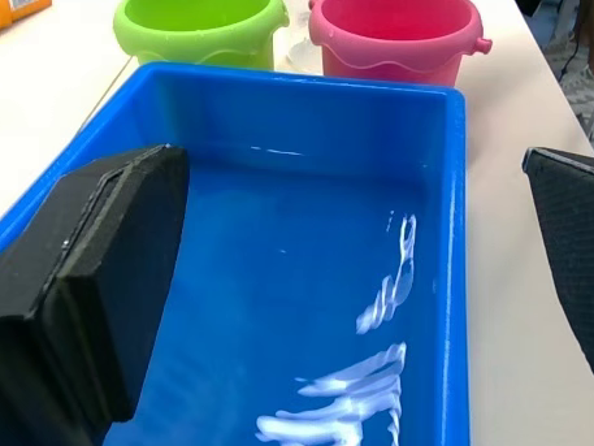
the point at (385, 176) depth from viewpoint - 31.9 cm
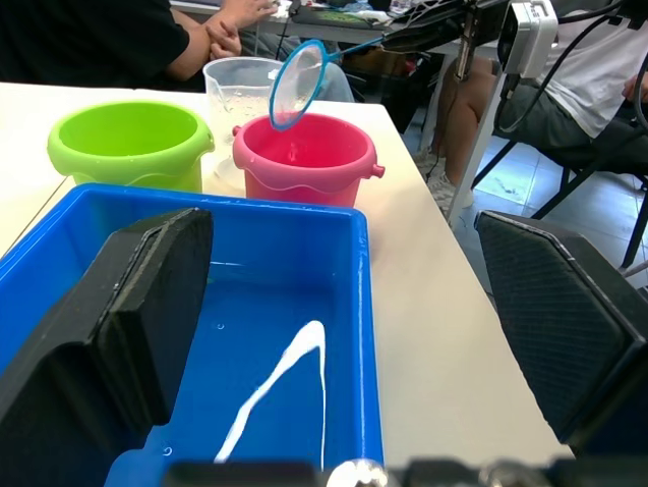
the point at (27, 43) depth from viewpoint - 86.0 cm
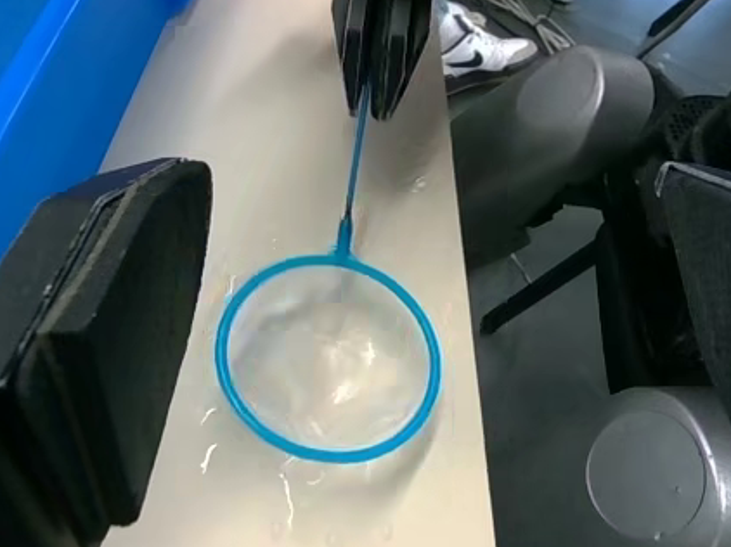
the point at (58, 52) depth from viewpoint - 19.7 cm
